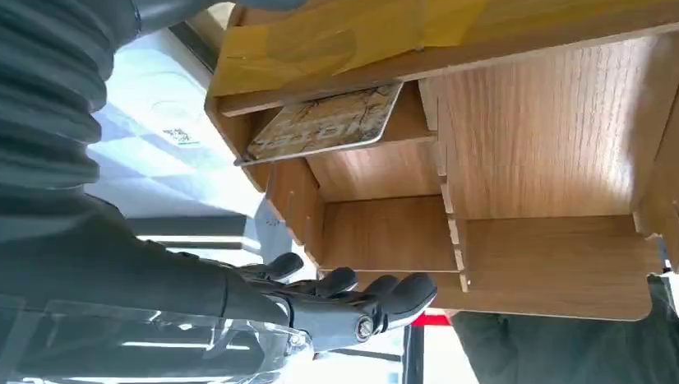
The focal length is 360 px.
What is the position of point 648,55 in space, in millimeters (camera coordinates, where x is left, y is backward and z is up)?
(-124, -143, 55)

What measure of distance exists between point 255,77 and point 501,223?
0.183 meters

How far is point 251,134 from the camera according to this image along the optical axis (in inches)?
7.48

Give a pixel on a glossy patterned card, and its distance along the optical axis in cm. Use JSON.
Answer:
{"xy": [325, 123], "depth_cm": 12.8}

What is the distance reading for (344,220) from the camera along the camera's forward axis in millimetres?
258

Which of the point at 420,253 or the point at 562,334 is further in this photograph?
the point at 562,334

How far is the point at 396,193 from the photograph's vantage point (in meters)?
0.245

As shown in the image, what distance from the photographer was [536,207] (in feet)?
0.740

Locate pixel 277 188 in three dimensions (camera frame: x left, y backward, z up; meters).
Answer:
(0.037, -0.213, 0.002)

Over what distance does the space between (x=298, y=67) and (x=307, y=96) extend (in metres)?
0.017

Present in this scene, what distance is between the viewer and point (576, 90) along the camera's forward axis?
0.527 feet

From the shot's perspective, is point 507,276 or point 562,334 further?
point 562,334

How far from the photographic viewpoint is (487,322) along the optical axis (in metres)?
0.820

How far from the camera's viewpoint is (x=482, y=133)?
0.192m

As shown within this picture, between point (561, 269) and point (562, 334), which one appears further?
point (562, 334)

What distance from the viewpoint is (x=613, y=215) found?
216 mm

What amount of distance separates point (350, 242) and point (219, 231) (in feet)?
11.390

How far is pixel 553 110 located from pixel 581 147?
0.031 meters
